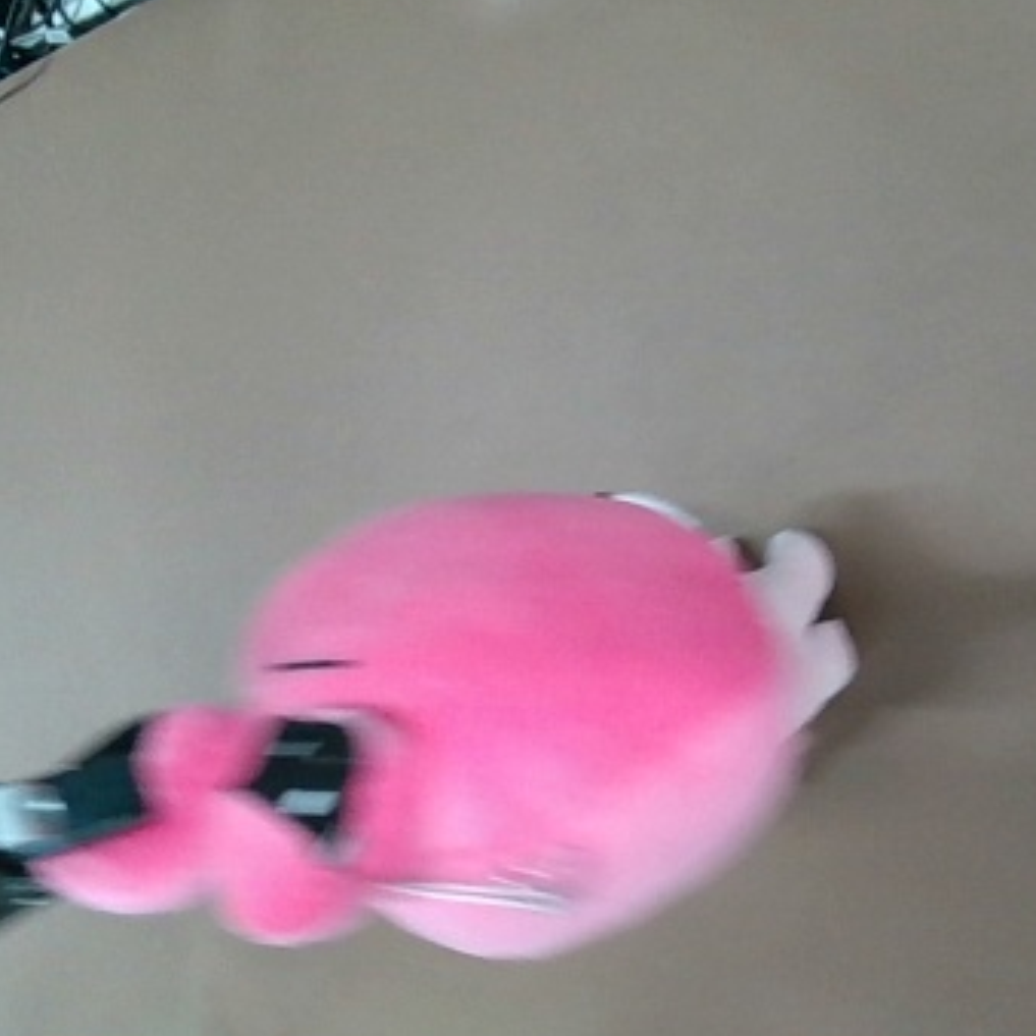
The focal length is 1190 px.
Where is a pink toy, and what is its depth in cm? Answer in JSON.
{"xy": [573, 692], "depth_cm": 31.4}
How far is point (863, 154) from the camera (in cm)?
60.9
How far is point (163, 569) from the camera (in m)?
1.070
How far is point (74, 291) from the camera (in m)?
1.060
